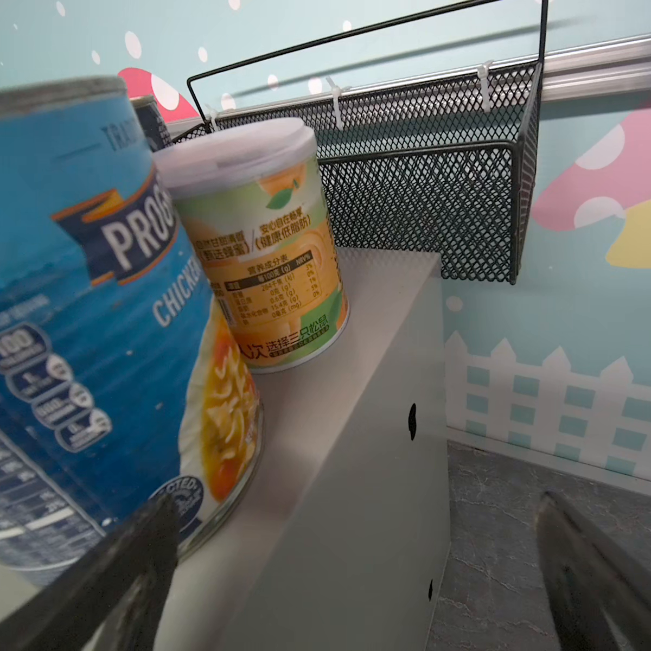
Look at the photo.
Looking down the gripper's axis, the fingertips are behind the yellow can by 0.07 m.
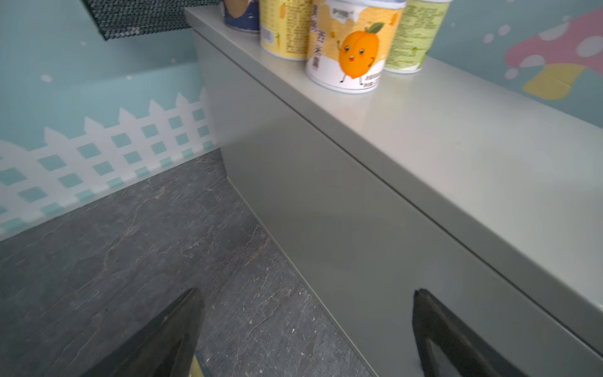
Looking down the gripper's axis, the fingertips are behind the pineapple can at column 283, row 14 by 0.18 m.
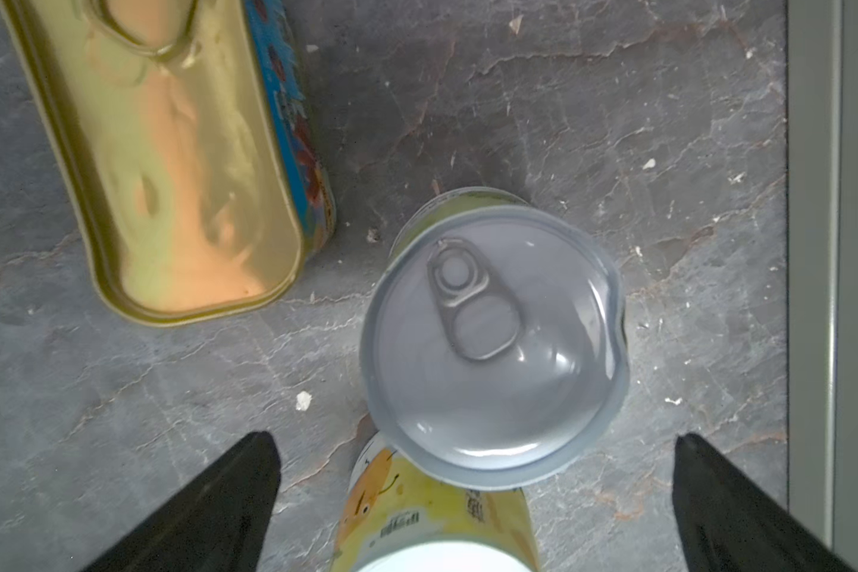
Looking down the gripper's axis, the fingertips are behind the gold tin at column 147, row 21 by 0.05 m.
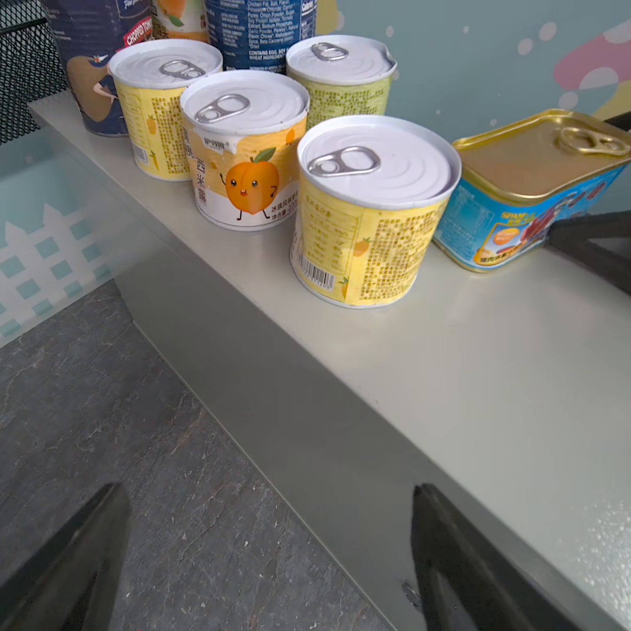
Looking down the gripper's axis, the fingertips are behind the pineapple can at column 379, row 169 by 0.11 m.
